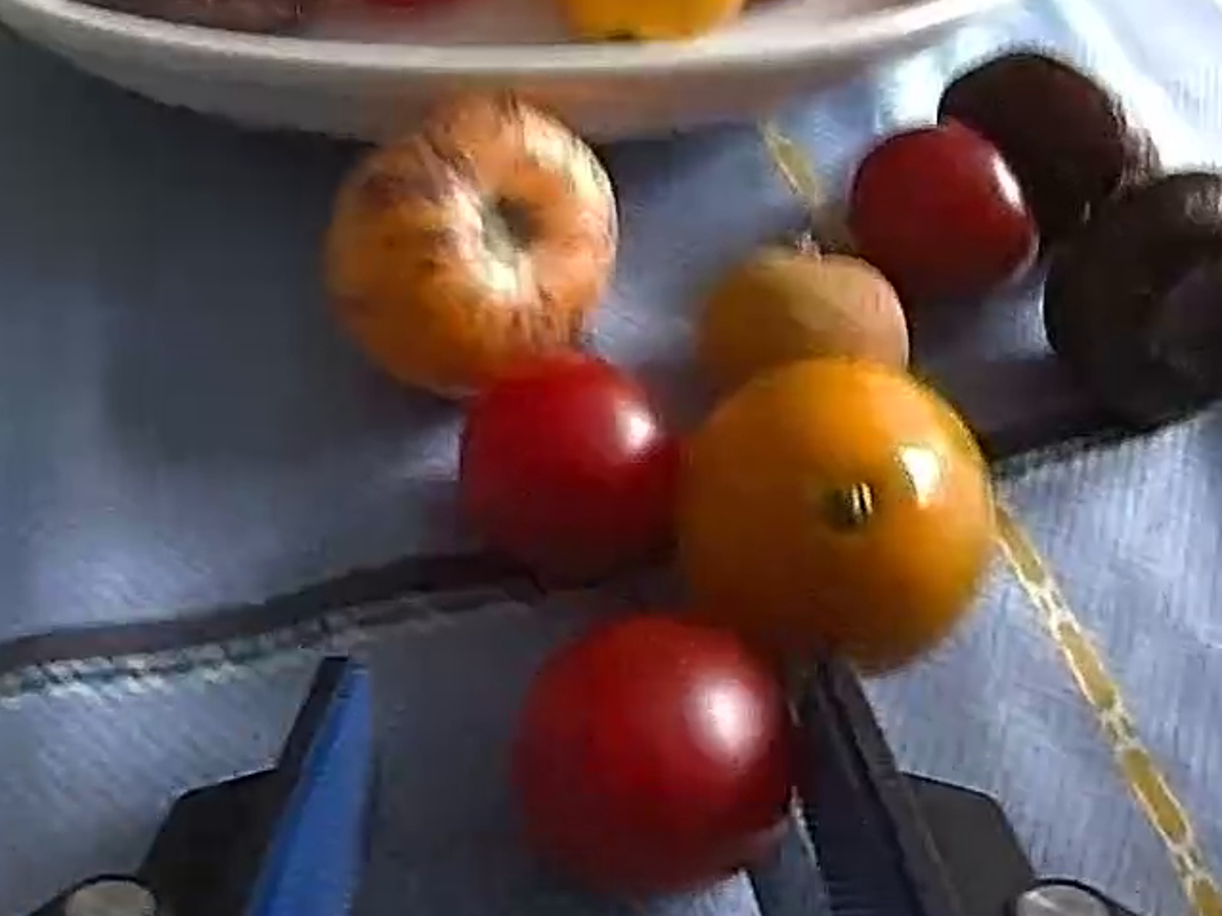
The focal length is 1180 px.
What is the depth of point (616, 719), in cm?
10.6
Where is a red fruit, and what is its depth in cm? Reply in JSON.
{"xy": [654, 758], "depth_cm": 10.5}
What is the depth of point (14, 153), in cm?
20.0
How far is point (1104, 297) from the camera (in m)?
0.159
